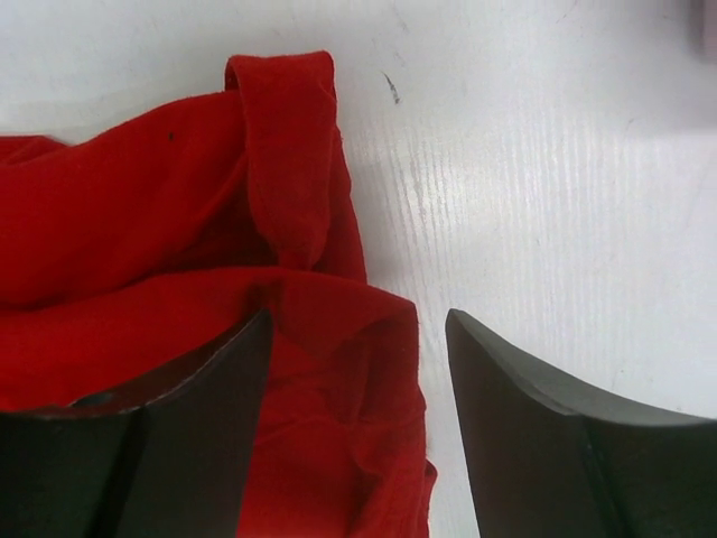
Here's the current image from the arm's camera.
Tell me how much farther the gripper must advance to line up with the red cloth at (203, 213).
Approximately 1.5 inches.
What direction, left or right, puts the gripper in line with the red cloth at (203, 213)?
Left.
